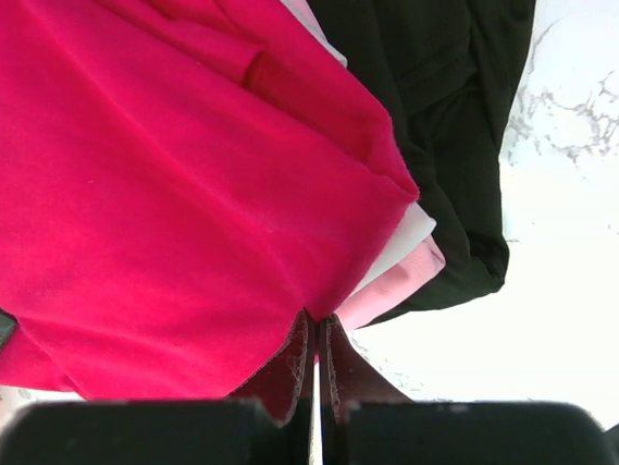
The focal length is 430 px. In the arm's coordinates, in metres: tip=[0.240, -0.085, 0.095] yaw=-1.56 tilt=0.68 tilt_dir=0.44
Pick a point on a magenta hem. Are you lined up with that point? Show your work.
Magenta hem: pixel (319, 305)
Where the gripper would land if it went straight down: (370, 262)
Offset right in the picture ≈ -0.002 m
Offset up in the picture ≈ 0.004 m
Picture right, in the arm's axes = (cos(yaw), sin(yaw)) = (cos(-1.56), sin(-1.56)) = (0.011, -1.000)
Picture up, in the arm's axes = (-sin(yaw), cos(yaw)) = (1.000, 0.011)
Move = offset right × picture right + offset up × picture up = -0.002 × (0.011, -1.000) + 0.004 × (1.000, 0.011) = (0.004, 0.002) m
Target = tip + move = (0.240, -0.085) + (0.004, 0.002) = (0.244, -0.083) m
Distance to move = √(0.004² + 0.002²) = 0.004 m
Lined up (within 0.02 m)? 0.004 < 0.02, so yes
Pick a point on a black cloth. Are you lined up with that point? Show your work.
Black cloth: pixel (446, 131)
Where the gripper would land if it went straight down: (370, 262)
Offset right in the picture ≈ 0.035 m
Offset up in the picture ≈ 0.067 m
Picture right, in the arm's axes = (cos(yaw), sin(yaw)) = (cos(-1.56), sin(-1.56)) = (0.011, -1.000)
Picture up, in the arm's axes = (-sin(yaw), cos(yaw)) = (1.000, 0.011)
Move = offset right × picture right + offset up × picture up = 0.035 × (0.011, -1.000) + 0.067 × (1.000, 0.011) = (0.067, -0.034) m
Target = tip + move = (0.240, -0.085) + (0.067, -0.034) = (0.307, -0.119) m
Distance to move = √(0.067² + (-0.034)²) = 0.075 m
Lined up (within 0.02 m)? 0.075 ≥ 0.02, so no
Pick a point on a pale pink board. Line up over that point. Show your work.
Pale pink board: pixel (397, 285)
Where the gripper would land if it went straight down: (370, 262)
Offset right in the picture ≈ 0.022 m
Offset up in the picture ≈ 0.006 m, after correcting for the viewing angle (in raw pixels, the point is below the landing spot)
Picture right, in the arm's axes = (cos(yaw), sin(yaw)) = (cos(-1.56), sin(-1.56)) = (0.011, -1.000)
Picture up, in the arm's axes = (-sin(yaw), cos(yaw)) = (1.000, 0.011)
Move = offset right × picture right + offset up × picture up = 0.022 × (0.011, -1.000) + 0.006 × (1.000, 0.011) = (0.006, -0.022) m
Target = tip + move = (0.240, -0.085) + (0.006, -0.022) = (0.246, -0.107) m
Distance to move = √(0.006² + (-0.022)²) = 0.023 m
Lined up before the move (within 0.02 m)? 0.023 ≥ 0.02, so no
